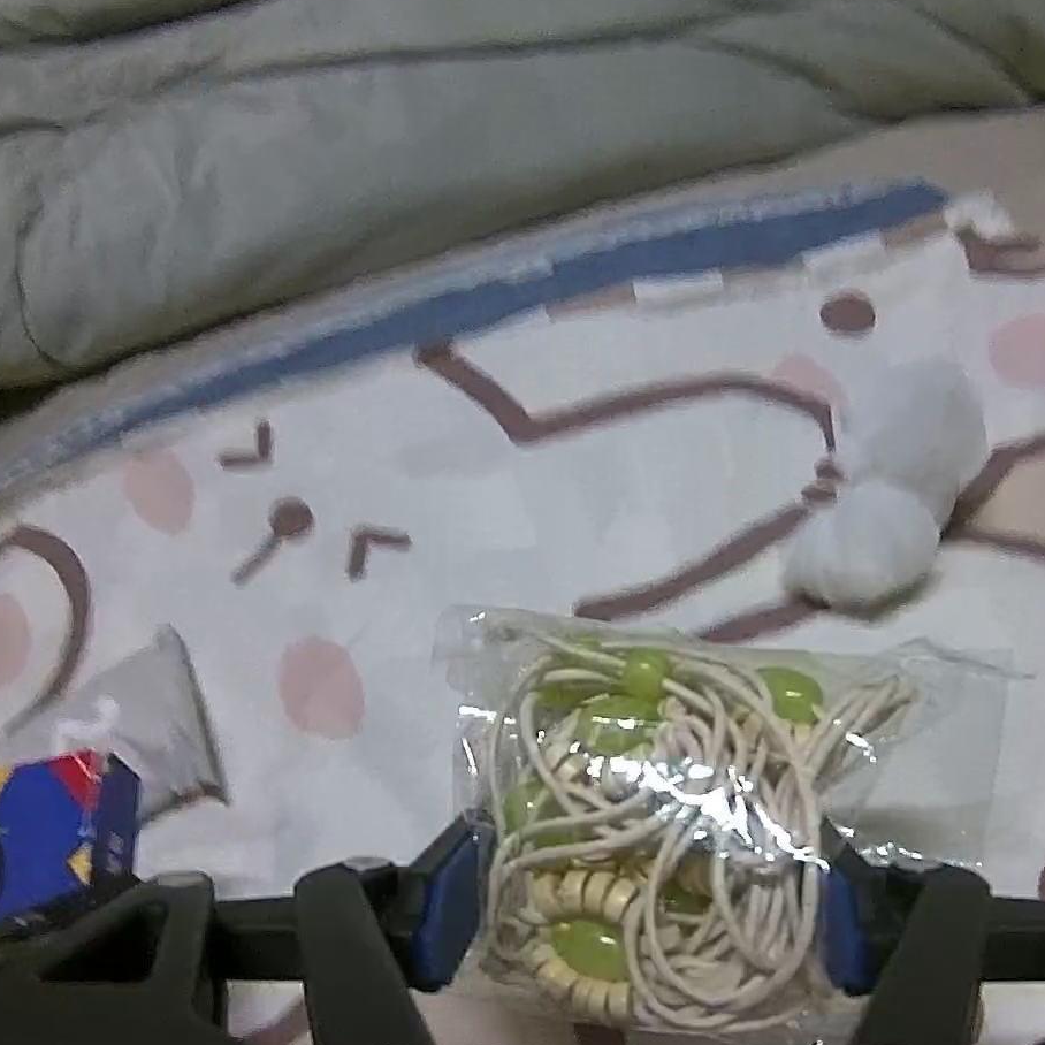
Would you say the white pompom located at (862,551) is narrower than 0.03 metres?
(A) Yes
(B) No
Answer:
(B) No
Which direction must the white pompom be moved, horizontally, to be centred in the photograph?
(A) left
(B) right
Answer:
(A) left
